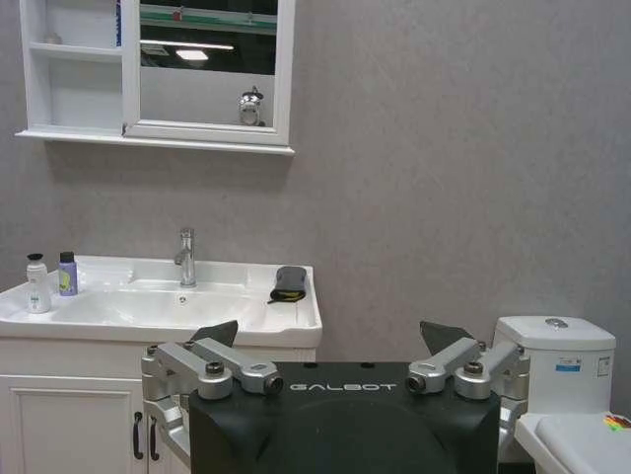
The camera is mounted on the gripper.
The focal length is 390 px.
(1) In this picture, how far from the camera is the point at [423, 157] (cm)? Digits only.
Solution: 119.4
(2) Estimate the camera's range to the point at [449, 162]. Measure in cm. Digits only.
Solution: 119.9
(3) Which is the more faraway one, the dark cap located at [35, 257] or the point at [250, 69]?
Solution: point at [250, 69]
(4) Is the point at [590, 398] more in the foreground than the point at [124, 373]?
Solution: No.
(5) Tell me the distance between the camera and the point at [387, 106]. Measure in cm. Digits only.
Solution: 116.5
